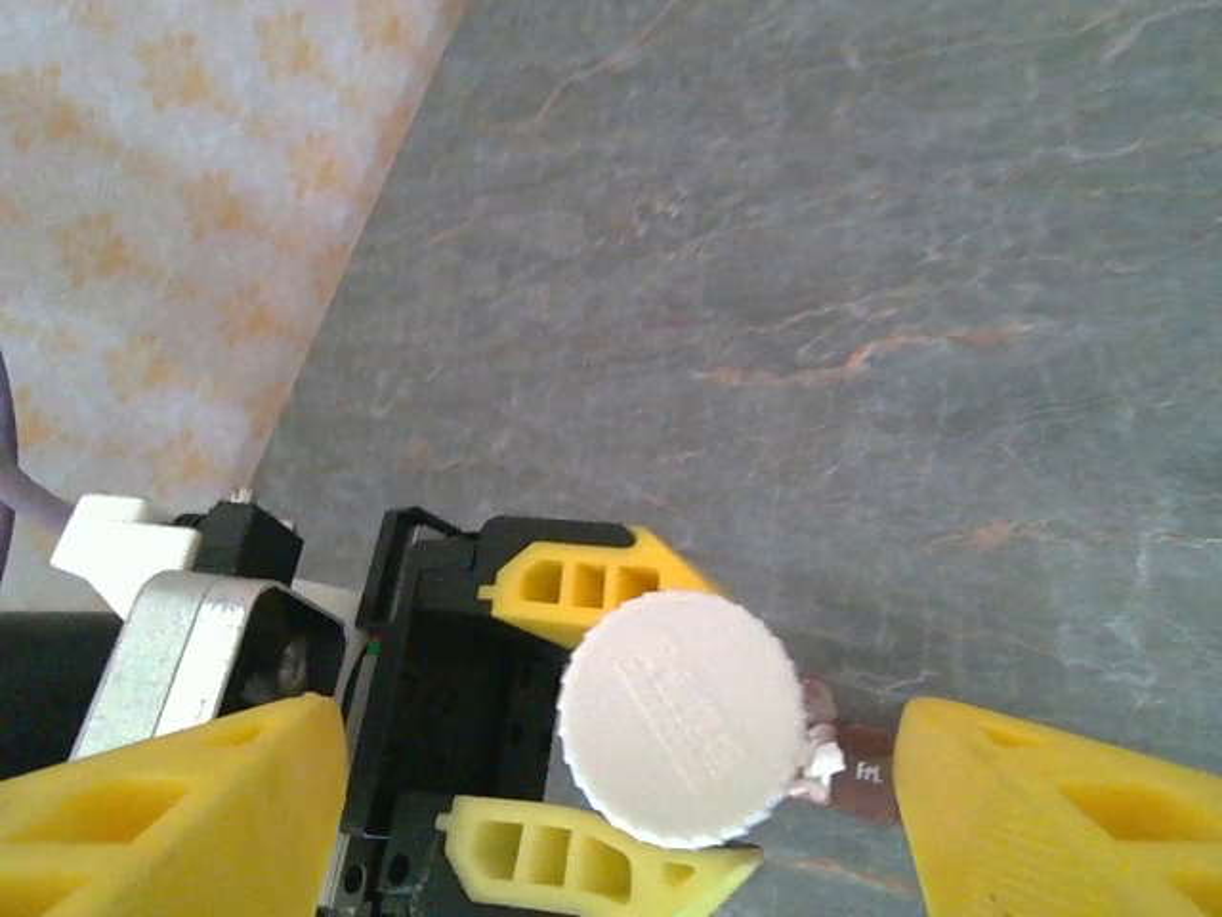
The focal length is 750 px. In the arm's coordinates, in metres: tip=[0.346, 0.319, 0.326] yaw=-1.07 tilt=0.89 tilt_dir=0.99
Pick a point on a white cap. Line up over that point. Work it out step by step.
White cap: pixel (680, 692)
Spot straight below the gripper: (723, 722)
Gap right in the picture: about -0.007 m
Gap up in the picture: about 0.005 m
Picture right, in the arm's axes = (cos(yaw), sin(yaw)) = (cos(-1.07), sin(-1.07)) = (0.480, -0.877)
Picture up, in the arm's axes = (-sin(yaw), cos(yaw)) = (0.877, 0.480)
Move = gap right * picture right + gap up * picture up = -0.007 * (0.480, -0.877) + 0.005 * (0.877, 0.480) = (0.001, 0.009) m
New position = tip + move = (0.346, 0.319) + (0.001, 0.009) = (0.347, 0.328) m
Distance to move = sqrt(0.001^2 + 0.009^2) = 0.009 m
Lined up to begin with (within 0.02 m)? 0.009 < 0.02, so yes
